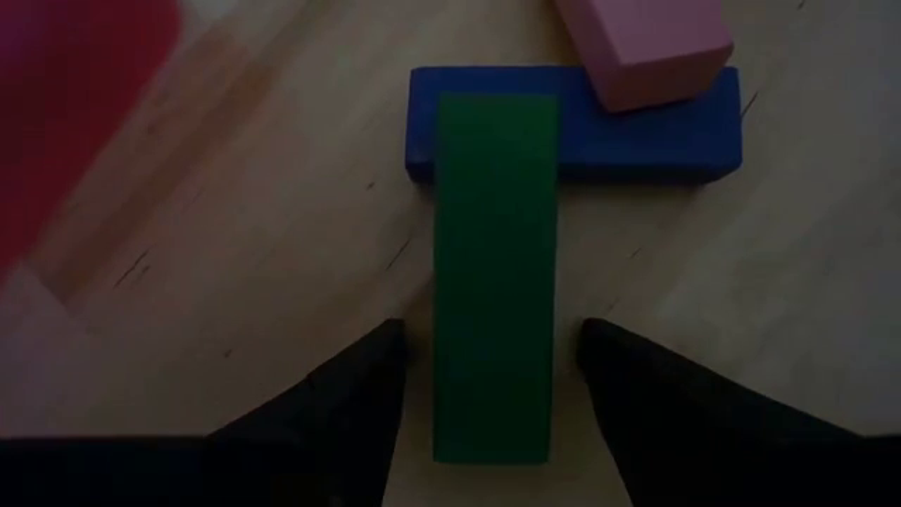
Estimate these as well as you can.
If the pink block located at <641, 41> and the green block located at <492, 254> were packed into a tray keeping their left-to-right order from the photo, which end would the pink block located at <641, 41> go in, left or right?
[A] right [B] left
A
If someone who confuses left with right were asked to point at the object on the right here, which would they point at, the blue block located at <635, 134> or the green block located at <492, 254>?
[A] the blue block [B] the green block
B
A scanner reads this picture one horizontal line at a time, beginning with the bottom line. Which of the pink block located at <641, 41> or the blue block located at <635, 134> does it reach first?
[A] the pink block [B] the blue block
B
